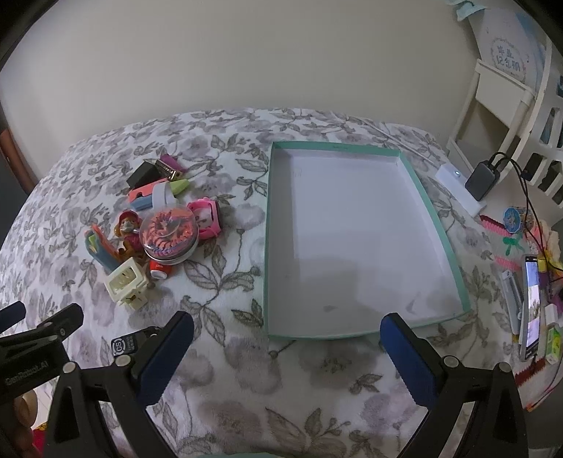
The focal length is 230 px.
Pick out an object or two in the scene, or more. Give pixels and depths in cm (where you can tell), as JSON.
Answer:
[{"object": "shallow teal tray", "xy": [354, 238], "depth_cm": 26.7}, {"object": "phone", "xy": [531, 306]}]

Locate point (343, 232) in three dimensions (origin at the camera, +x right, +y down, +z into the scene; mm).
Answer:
(77, 4, 272)

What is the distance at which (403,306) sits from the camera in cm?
21.2

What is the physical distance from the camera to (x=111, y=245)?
23.3 centimetres

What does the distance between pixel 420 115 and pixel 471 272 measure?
1.444ft

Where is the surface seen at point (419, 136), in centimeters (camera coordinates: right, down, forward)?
(34.2, -24.2, 45.3)

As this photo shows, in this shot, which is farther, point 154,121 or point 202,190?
point 154,121

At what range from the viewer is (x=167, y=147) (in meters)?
0.402

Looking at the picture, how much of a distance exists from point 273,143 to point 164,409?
38.6 cm

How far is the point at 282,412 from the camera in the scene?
0.502 ft

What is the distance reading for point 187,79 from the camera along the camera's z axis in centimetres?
46.2

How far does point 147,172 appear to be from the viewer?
12.68 inches

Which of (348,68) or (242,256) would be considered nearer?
(242,256)

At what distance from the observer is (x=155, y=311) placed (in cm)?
21.2

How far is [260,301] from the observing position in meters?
0.223

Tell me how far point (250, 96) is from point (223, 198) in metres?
0.347

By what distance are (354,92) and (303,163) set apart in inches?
11.41

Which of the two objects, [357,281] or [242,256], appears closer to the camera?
[357,281]
